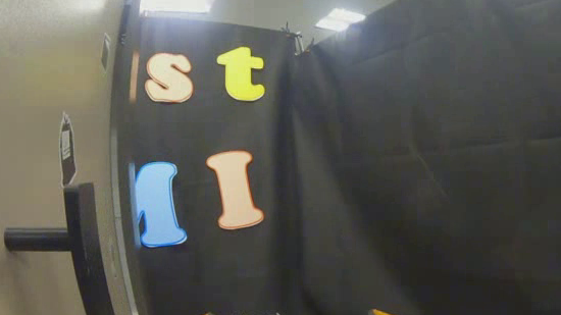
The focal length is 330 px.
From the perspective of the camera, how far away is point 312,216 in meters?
1.093

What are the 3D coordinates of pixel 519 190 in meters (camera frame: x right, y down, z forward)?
(0.496, 0.074, 0.547)

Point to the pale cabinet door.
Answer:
(32, 134)

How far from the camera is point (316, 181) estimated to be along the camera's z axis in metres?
1.106

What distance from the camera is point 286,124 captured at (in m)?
1.183

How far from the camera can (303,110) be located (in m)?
1.175

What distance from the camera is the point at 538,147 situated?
510mm

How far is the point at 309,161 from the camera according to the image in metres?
1.132

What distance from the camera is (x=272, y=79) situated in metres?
1.181

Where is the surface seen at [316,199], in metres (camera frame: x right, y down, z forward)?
(0.121, 0.161, 1.095)

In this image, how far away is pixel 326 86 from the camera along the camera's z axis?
3.670 feet
